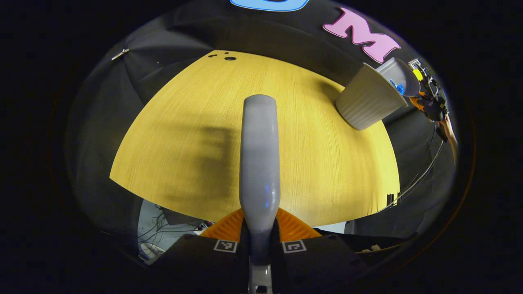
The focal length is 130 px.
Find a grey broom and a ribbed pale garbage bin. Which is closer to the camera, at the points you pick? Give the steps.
Grey broom: pixel (260, 155), depth ≈ 10.7 cm
Ribbed pale garbage bin: pixel (365, 104), depth ≈ 30.5 cm
Compare the depths: 10.7 < 30.5
Closer: grey broom
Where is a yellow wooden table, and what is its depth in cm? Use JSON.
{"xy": [327, 171], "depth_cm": 30.0}
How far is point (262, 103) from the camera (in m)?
0.125
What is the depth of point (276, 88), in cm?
39.1
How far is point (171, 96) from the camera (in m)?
0.288
